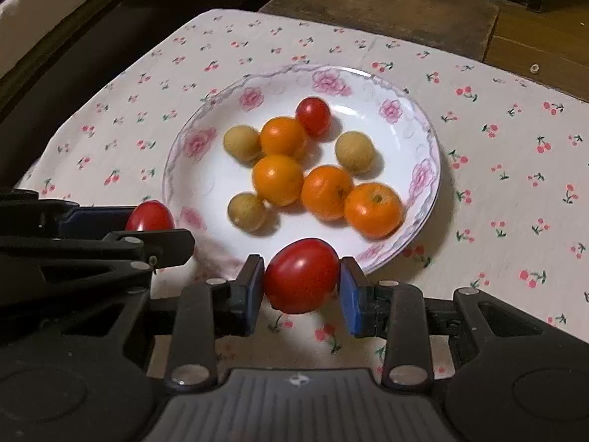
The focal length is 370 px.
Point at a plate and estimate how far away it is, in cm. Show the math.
Location: (202, 177)
Edges: (163, 174), (439, 164)
Size in pixels = sqrt((439 - 163)**2 + (174 - 164)**2) = 276 px
Physical size ~ 18.3 cm
Depth = focal length * physical size / size in pixels = 370 * 18.3 / 276 = 24.5 cm
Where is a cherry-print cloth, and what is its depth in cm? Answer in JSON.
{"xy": [562, 211], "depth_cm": 21.6}
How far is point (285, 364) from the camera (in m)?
0.197
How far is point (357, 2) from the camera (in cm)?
41.6
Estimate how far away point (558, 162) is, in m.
0.238
